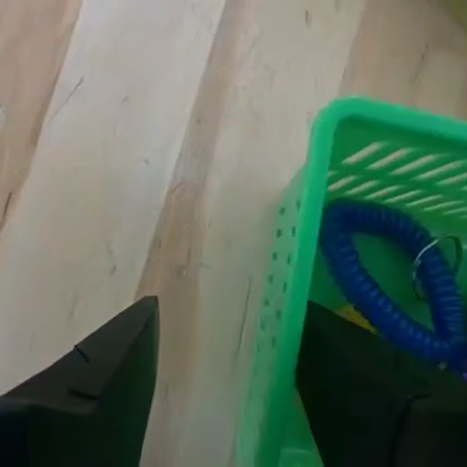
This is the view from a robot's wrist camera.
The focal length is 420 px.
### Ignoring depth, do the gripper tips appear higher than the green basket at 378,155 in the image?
no

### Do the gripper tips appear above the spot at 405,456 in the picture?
yes

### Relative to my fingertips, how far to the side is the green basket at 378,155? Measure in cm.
3.7 centimetres right

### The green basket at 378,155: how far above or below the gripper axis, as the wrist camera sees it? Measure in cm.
3.9 centimetres up

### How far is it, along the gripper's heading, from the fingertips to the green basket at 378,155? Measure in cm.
about 0.6 centimetres

